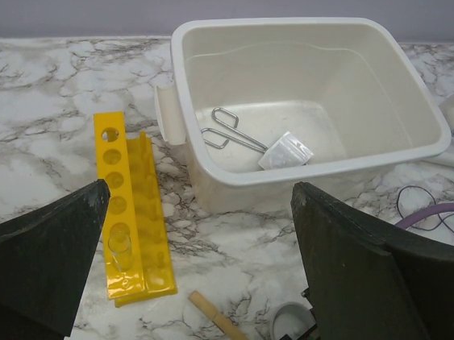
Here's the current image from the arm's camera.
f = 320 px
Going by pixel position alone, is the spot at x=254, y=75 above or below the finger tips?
In the photo, the spot at x=254, y=75 is above the finger tips.
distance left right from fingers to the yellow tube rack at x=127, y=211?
My estimate is 9.3 cm to the left.
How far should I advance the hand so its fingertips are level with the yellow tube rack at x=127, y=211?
The yellow tube rack at x=127, y=211 is 9.8 cm ahead.
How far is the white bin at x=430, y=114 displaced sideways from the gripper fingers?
Best guess: 28.6 cm to the right.
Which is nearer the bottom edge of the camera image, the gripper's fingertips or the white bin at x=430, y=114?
The gripper's fingertips are nearer the bottom of the camera image than the white bin at x=430, y=114.
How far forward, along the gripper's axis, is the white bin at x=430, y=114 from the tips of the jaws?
21.3 cm more.
